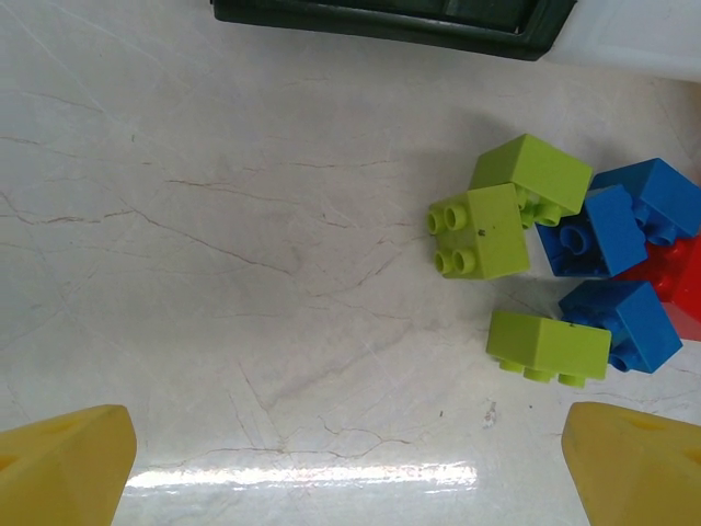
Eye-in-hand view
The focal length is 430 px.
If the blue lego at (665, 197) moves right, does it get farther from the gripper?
yes

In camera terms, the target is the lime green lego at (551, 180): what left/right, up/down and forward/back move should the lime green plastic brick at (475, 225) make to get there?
right by 3.0 centimeters, up by 1.7 centimeters and forward by 0.8 centimeters

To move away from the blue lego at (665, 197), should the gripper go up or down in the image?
down

